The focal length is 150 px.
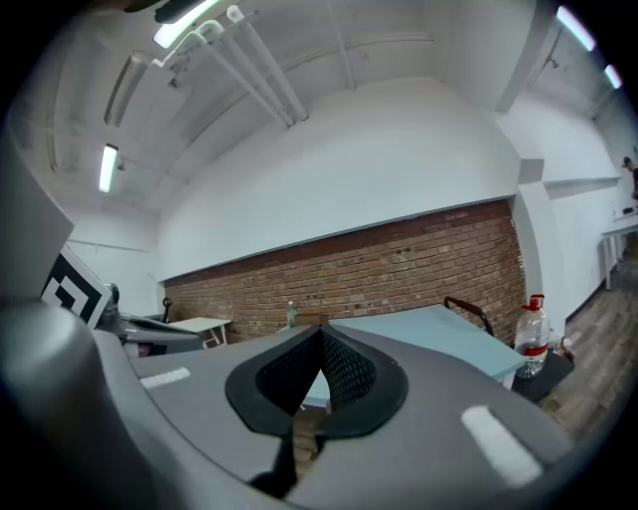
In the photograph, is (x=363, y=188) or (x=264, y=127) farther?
(x=264, y=127)

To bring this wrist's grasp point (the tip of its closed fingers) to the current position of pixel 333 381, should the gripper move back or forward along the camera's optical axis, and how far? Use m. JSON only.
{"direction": "back", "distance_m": 0.024}

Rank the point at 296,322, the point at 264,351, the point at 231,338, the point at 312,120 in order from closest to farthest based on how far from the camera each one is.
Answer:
the point at 264,351, the point at 296,322, the point at 312,120, the point at 231,338

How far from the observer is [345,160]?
1102mm

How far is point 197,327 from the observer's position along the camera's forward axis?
122.2 cm

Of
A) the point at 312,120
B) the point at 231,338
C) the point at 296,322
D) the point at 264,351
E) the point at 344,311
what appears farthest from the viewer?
the point at 231,338

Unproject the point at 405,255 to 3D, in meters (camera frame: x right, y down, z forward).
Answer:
(0.619, 0.025, 1.024)

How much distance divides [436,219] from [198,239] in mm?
2667

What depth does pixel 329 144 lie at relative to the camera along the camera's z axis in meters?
1.17

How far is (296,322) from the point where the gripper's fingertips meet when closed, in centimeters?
99.5

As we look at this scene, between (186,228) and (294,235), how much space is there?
2073mm

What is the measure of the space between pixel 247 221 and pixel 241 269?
53.5 centimetres

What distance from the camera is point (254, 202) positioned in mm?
1393

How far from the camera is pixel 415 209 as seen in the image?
35.59 inches

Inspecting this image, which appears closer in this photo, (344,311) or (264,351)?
(264,351)

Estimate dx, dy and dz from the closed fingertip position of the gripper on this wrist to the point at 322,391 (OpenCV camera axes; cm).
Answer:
(1.1, 38.3, 26.2)

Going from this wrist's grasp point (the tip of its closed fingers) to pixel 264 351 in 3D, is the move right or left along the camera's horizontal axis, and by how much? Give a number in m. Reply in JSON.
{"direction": "left", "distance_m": 0.023}

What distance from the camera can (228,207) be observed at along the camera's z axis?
5.059 feet

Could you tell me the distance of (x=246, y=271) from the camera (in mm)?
1512

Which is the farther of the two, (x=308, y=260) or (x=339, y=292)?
(x=308, y=260)

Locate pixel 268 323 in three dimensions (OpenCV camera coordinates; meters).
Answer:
(-0.516, 0.700, 1.354)

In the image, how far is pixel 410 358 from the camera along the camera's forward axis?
0.06 metres

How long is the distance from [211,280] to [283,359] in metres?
2.22

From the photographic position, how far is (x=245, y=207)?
143.3 centimetres

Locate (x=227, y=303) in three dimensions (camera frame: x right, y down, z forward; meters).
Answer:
(-1.118, 0.614, 1.582)

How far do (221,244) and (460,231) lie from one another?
89.14 inches

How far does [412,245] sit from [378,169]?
61.9cm
